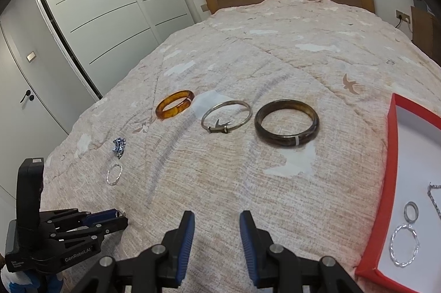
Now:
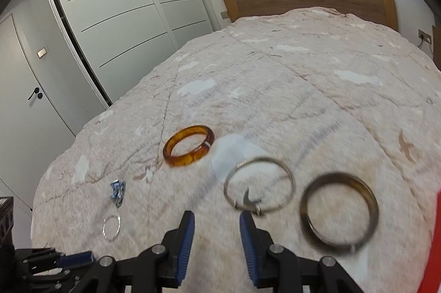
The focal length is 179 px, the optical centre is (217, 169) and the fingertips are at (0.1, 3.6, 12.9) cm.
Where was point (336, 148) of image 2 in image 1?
[285, 89]
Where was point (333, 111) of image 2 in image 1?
[286, 69]
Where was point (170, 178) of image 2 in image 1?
[162, 125]
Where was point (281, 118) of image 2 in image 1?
[244, 78]
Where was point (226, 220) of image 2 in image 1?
[203, 139]
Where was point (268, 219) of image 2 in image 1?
[232, 132]
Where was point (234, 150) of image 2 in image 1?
[208, 100]
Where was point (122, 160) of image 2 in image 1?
[121, 124]
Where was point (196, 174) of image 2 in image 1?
[181, 118]
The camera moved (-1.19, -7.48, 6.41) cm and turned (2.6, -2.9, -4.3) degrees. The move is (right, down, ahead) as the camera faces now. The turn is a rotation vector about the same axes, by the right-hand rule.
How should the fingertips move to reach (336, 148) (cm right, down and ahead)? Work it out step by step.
In image 1: (285, 89)
Lens distortion: too large to triangulate
Estimated depth ≈ 16.1 cm
Right of the camera ≈ 12.9 cm
Down from the camera ≈ -2.3 cm
Offset = (right, down, depth) − fingertips = (12.9, -2.3, 16.1) − (0.1, 3.6, 12.9) = (12.8, -5.9, 3.2) cm
Between the fingers? no
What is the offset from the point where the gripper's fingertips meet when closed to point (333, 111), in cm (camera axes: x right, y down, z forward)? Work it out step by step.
In image 1: (286, 69)
Lens distortion: too large to triangulate
Estimated depth ≈ 20.1 cm
Right of the camera ≈ 16.2 cm
Down from the camera ≈ -8.2 cm
Offset = (right, down, depth) − fingertips = (16.2, -8.2, 20.1) − (0.1, 3.6, 12.9) = (16.1, -11.8, 7.2) cm
Between the fingers? no
